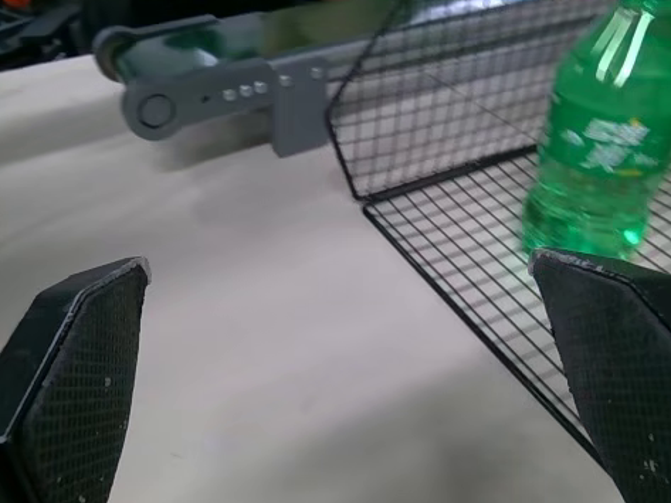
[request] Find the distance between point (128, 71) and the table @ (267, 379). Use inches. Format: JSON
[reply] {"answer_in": 9.0}
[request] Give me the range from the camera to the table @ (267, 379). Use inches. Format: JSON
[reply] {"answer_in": 10.0}
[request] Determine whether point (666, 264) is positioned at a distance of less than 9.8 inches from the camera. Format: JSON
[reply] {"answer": false}
